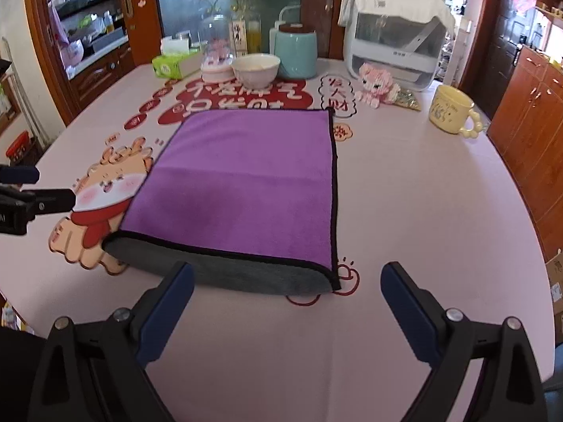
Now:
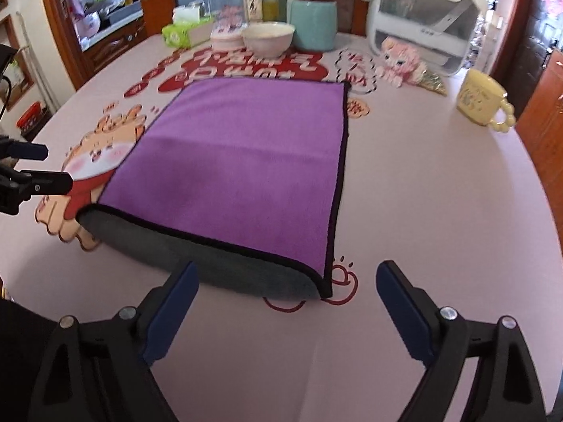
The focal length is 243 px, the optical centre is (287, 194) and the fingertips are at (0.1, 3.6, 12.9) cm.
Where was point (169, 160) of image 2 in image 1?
[184, 188]
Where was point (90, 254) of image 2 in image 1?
[117, 278]
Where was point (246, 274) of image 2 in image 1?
[270, 278]
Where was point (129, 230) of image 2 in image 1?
[157, 252]
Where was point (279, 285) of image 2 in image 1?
[298, 284]
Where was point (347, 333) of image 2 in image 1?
[357, 317]
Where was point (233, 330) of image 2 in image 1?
[263, 326]
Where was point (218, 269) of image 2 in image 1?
[244, 277]
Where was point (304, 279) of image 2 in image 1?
[319, 276]
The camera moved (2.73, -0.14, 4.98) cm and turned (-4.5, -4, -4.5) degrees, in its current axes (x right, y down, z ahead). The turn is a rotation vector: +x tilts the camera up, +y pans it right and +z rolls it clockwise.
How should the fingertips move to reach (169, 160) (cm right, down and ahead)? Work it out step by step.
Match in image 1: (184, 188)
Lens distortion: too large to triangulate
Depth ~ 27.8 cm
Right of the camera ~ -14.9 cm
Down from the camera ~ -4.4 cm
From the fingertips = (right, down, depth) - fingertips = (-14.9, -4.4, 27.8) - (0.1, 3.6, 12.9) = (-15.0, -8.0, 14.9) cm
Between the fingers? no
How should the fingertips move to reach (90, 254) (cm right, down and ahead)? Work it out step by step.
Match in image 1: (117, 278)
Lens distortion: too large to triangulate
Depth ~ 20.6 cm
Right of the camera ~ -22.9 cm
Down from the camera ~ 7.0 cm
From the fingertips = (right, down, depth) - fingertips = (-22.9, 7.0, 20.6) - (0.1, 3.6, 12.9) = (-23.0, 3.4, 7.7) cm
Between the fingers? no
